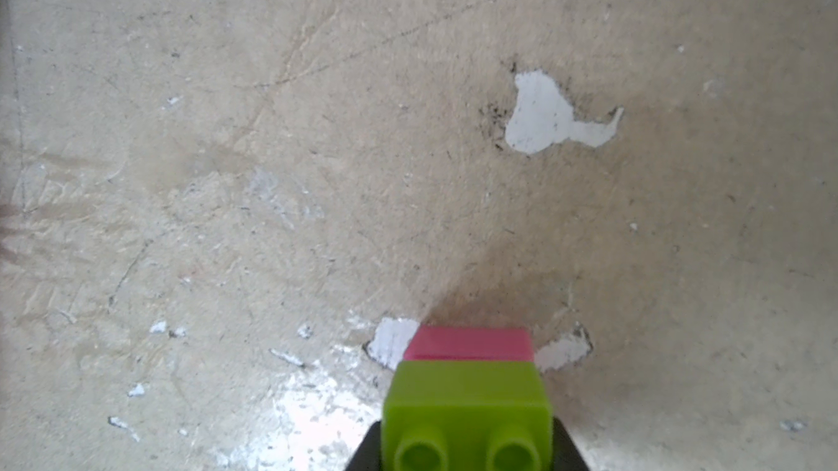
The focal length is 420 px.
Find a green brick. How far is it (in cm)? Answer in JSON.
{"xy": [466, 415], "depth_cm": 7.7}
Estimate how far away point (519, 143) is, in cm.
11.5
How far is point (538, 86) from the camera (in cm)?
11.4
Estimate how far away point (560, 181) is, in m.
0.115
